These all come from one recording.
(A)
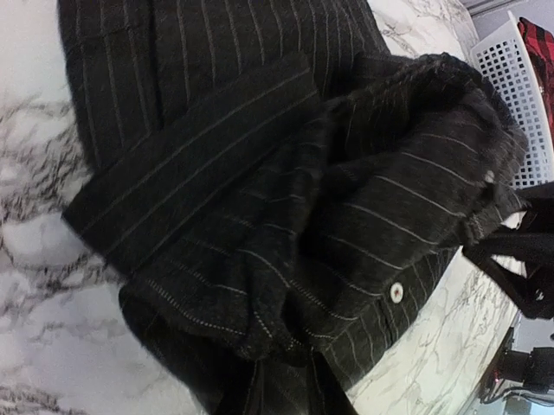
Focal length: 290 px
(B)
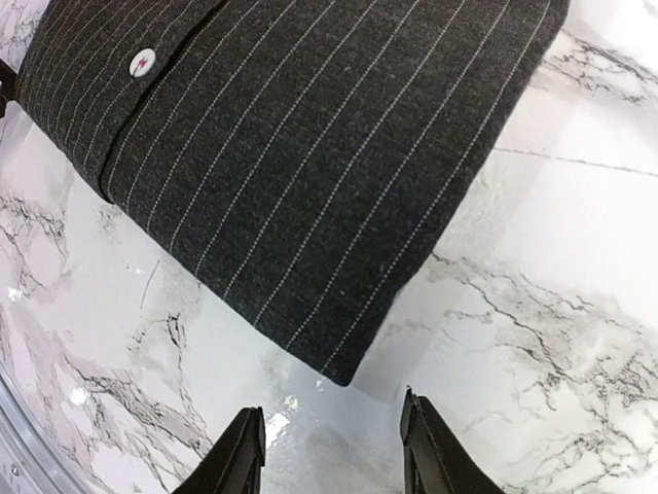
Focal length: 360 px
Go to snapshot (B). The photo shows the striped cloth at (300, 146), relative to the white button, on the right.
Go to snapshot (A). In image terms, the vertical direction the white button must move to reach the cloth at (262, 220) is up.
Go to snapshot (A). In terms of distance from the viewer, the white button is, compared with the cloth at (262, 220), farther.
